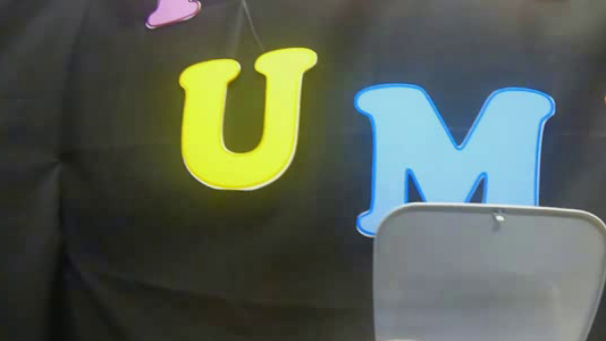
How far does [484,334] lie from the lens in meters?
0.241

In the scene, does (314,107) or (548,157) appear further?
(314,107)

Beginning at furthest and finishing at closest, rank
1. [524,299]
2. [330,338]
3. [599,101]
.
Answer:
[330,338] > [599,101] > [524,299]

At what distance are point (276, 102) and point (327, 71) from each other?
0.367 feet

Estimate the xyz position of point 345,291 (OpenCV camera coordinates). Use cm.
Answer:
(6.9, 24.0, 60.7)

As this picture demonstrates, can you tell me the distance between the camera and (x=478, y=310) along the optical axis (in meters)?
0.240

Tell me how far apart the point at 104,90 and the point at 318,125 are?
0.526 metres

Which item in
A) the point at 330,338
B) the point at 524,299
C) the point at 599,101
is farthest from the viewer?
the point at 330,338

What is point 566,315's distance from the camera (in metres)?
0.209

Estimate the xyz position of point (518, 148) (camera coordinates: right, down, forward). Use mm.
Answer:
(334, -49, 504)

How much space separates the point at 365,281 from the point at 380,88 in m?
0.377

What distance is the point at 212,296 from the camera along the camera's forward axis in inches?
27.95

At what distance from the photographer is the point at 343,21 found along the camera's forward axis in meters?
0.639

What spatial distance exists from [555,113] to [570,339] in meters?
0.435

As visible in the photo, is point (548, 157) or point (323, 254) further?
point (323, 254)

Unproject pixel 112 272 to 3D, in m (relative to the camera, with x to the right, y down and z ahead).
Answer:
(-0.483, 0.249, 0.776)

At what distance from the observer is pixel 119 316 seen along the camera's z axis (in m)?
0.785

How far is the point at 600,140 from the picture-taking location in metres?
0.451

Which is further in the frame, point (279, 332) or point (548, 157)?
point (279, 332)

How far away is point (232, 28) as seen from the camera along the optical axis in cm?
68.8

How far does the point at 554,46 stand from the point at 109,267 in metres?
1.075

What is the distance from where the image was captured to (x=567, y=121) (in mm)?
477

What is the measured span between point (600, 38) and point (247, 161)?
27.93 inches
